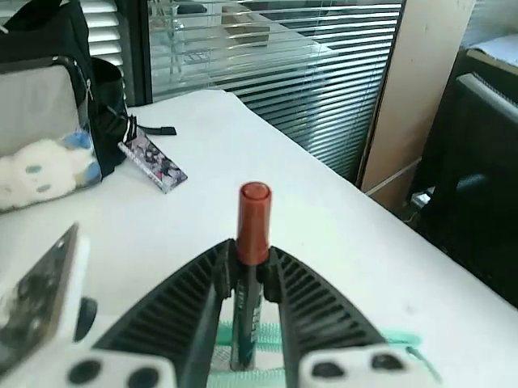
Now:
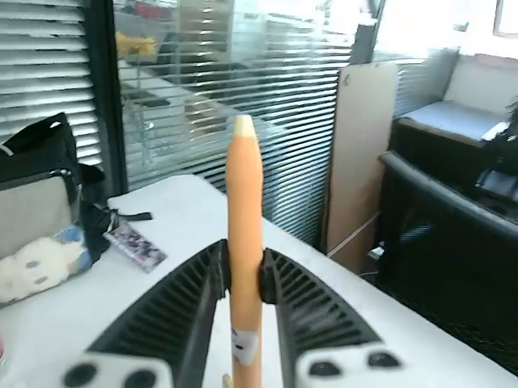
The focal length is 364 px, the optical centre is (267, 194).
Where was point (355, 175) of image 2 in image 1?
[406, 112]
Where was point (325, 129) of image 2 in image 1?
[380, 54]
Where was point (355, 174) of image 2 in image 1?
[406, 111]
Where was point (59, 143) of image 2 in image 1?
[64, 24]
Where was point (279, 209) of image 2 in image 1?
[316, 142]
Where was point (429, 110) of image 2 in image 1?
[503, 42]
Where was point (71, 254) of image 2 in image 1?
[79, 162]
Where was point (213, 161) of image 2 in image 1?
[249, 78]
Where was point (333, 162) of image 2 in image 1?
[385, 92]
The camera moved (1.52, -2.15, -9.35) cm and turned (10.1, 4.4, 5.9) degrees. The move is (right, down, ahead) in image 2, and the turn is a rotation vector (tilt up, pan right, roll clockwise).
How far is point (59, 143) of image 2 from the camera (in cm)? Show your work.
In image 1: (64, 24)
Lens distortion: small
Corrected for the turn = (64, 24) rotated by (-10.1, -4.4, -5.9) degrees = (26, 113)
Shift in x = 26 − 59 = -33 px
Pixels from centre = 26 − 267 = -241 px
Depth = (focal length × move right − pixels from centre × move ahead) / shift = (364 × 1.52 − (-241) × (-9.35)) / (-33) = (553.28 − 2253.35) / (-33) = -1700.07 / (-33) = 51.5 cm
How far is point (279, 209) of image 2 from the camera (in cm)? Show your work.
In image 1: (316, 142)
Lens distortion: small
Corrected for the turn = (316, 142) rotated by (-10.1, -4.4, -5.9) degrees = (285, 203)
Shift in x = 285 − 279 = 6 px, too small to triangulate
Depth ≈ 132.1 cm
